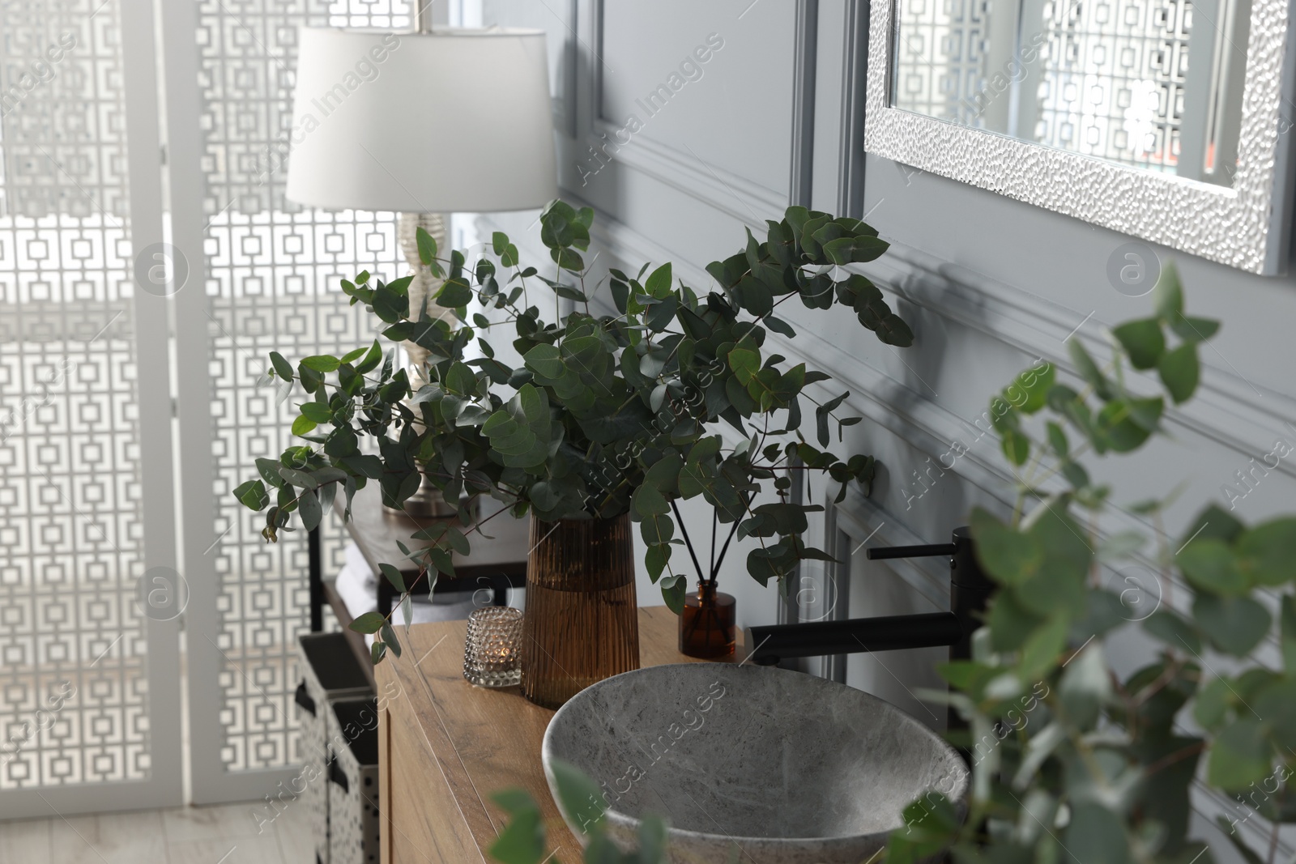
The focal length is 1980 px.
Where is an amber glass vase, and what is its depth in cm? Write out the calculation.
Position in the image: (577, 608)
Edges: (561, 704), (593, 520)
Size in pixels = sqrt((593 - 561)^2 + (704 - 520)^2) = 187 px
Real size: about 19.4 cm
Depth = focal length * real size / size in pixels = 1980 * 19.4 / 187 = 205.4 cm
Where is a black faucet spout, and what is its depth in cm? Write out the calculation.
Position in the image: (891, 626)
Edges: (748, 660), (991, 585)
Size in pixels = sqrt((991 - 748)^2 + (660 - 585)^2) = 254 px
Real size: about 23.2 cm
Depth = focal length * real size / size in pixels = 1980 * 23.2 / 254 = 180.9 cm
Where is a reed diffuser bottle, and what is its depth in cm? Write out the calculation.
Position in the image: (706, 622)
Edges: (705, 658), (712, 576)
Size in pixels = sqrt((712 - 705)^2 + (658 - 576)^2) = 82 px
Real size: about 8.9 cm
Depth = focal length * real size / size in pixels = 1980 * 8.9 / 82 = 214.9 cm
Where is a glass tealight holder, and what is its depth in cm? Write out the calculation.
Position in the image: (494, 647)
Edges: (492, 686), (496, 606)
Size in pixels = sqrt((496 - 492)^2 + (686 - 606)^2) = 80 px
Real size: about 8.5 cm
Depth = focal length * real size / size in pixels = 1980 * 8.5 / 80 = 210.4 cm
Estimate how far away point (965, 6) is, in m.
1.83
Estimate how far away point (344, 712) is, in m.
3.14
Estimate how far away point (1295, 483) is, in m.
1.54
